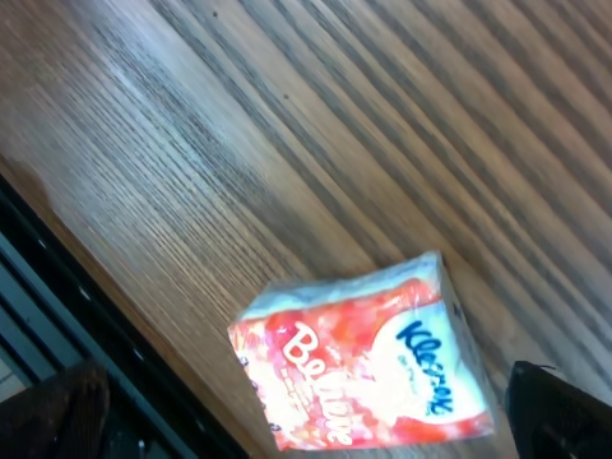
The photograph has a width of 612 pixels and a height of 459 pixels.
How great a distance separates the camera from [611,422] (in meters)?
0.065

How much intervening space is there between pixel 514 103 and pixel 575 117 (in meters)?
0.016

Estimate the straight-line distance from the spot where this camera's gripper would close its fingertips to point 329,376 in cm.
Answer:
2.7

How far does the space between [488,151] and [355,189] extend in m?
0.042

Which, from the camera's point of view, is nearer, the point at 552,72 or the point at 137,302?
the point at 552,72

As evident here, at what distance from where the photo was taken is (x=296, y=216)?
0.145 meters

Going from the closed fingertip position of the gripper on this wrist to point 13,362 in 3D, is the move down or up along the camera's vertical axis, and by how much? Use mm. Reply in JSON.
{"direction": "down", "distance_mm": 28}

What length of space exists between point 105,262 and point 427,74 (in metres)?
0.151

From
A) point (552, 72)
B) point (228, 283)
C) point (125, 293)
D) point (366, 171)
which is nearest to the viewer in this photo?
point (552, 72)

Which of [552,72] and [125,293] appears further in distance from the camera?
[125,293]

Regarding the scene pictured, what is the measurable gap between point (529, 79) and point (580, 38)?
15mm

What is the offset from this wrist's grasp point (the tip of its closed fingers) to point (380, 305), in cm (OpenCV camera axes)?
(2.0, -1.4, 1.7)

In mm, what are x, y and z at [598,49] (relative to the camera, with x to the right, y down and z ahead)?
(76, -47, 106)

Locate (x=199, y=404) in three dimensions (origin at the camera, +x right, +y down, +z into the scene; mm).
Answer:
(-47, 77, 182)

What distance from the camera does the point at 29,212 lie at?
187mm

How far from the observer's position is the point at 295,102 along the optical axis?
135 mm

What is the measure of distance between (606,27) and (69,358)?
222 millimetres

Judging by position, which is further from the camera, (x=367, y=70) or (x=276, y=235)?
(x=276, y=235)

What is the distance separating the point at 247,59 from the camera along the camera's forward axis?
0.449ft

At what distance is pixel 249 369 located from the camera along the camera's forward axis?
0.130 meters

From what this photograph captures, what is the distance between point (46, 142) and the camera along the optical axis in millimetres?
175

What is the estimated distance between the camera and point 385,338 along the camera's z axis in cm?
11.2

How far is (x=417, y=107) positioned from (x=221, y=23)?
7.1 centimetres

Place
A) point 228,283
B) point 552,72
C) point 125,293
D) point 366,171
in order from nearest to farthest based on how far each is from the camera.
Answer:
point 552,72 < point 366,171 < point 228,283 < point 125,293

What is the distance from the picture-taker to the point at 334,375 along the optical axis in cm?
11.9

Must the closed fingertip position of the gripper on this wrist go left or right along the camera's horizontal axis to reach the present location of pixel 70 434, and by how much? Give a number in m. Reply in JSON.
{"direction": "left", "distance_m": 0.047}

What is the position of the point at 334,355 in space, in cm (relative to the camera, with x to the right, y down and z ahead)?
(0.8, 3.6, 11.8)
